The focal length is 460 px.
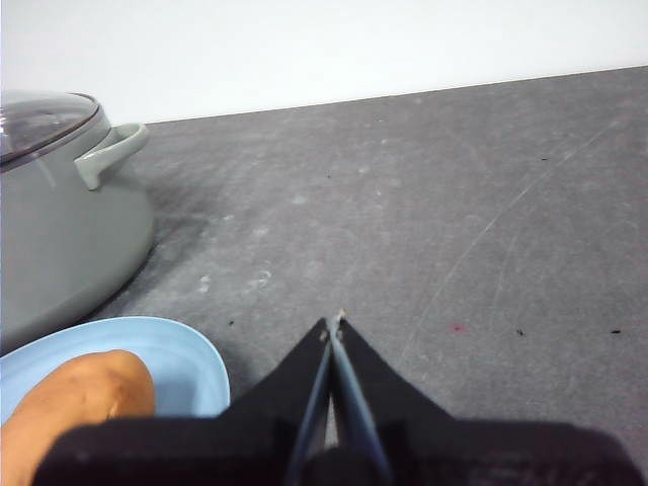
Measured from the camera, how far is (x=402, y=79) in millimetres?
718

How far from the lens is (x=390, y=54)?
701mm

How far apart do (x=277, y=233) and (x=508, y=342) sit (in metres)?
0.23

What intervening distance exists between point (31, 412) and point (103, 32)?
2.402ft

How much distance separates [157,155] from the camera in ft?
2.19

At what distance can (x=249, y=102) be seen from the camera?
2.576 ft

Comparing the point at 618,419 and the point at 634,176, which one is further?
the point at 634,176

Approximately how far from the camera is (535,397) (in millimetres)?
241

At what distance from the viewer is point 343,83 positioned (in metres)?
0.74

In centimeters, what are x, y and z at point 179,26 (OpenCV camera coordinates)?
(-24.3, -34.2, 73.1)

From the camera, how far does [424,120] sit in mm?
608

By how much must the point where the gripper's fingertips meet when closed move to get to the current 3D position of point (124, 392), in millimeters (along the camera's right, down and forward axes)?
(-102, 48, 92)

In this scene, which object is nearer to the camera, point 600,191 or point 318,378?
point 318,378

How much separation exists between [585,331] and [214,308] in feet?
0.83

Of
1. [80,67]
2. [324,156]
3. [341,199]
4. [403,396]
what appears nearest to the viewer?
[403,396]

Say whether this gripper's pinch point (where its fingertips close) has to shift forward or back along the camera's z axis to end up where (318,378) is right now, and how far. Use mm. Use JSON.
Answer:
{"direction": "back", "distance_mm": 36}

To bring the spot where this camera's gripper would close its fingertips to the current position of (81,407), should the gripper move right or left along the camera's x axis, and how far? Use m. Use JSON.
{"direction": "left", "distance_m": 0.115}

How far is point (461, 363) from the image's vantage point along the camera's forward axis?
26.6 centimetres

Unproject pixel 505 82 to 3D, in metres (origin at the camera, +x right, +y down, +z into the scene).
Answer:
(0.259, -0.238, 0.684)

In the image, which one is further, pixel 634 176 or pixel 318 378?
pixel 634 176

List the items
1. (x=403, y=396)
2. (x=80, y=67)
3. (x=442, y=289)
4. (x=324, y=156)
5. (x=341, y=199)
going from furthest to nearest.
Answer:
(x=80, y=67) > (x=324, y=156) > (x=341, y=199) > (x=442, y=289) > (x=403, y=396)

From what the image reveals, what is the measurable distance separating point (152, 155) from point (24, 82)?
37.8 centimetres

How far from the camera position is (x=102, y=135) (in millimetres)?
352

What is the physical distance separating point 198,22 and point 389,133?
1.223ft

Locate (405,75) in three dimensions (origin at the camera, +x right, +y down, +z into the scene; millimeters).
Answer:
(114, -260, 715)

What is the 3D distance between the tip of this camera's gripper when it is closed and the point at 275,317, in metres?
0.20

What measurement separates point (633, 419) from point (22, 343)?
1.229 feet
